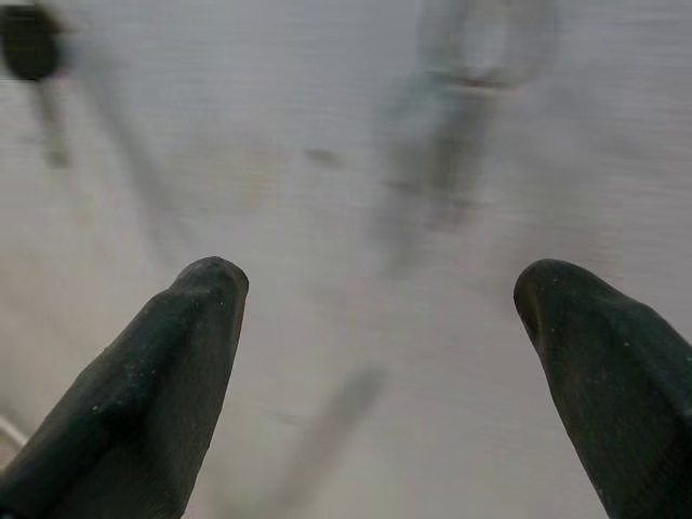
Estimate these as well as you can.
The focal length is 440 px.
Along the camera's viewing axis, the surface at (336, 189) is 17.0 centimetres out.
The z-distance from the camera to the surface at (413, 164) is 14.6 centimetres.
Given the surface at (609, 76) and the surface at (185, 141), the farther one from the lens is the surface at (185, 141).
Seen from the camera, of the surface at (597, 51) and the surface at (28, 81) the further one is the surface at (28, 81).
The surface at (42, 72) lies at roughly 22.1 centimetres from the camera.
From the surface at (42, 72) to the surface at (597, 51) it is 24.9 centimetres.
